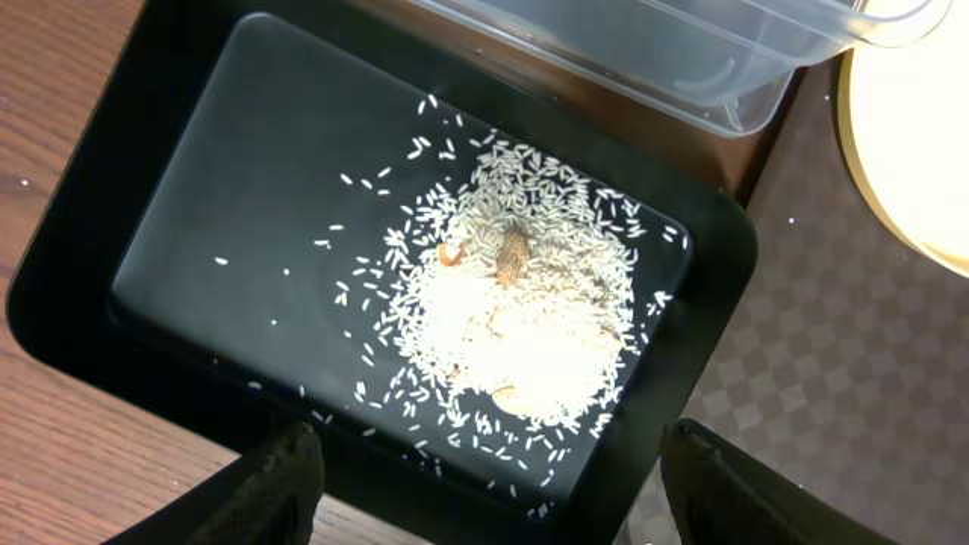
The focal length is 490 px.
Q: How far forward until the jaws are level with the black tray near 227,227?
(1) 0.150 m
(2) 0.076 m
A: 1
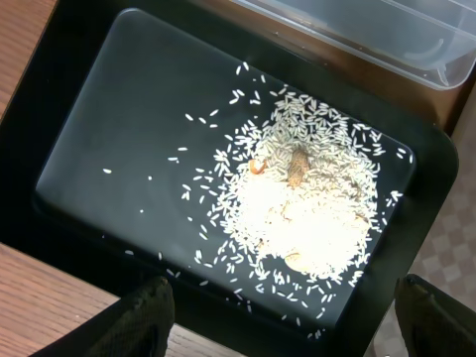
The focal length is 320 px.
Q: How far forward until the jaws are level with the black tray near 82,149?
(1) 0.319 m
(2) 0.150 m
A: 2
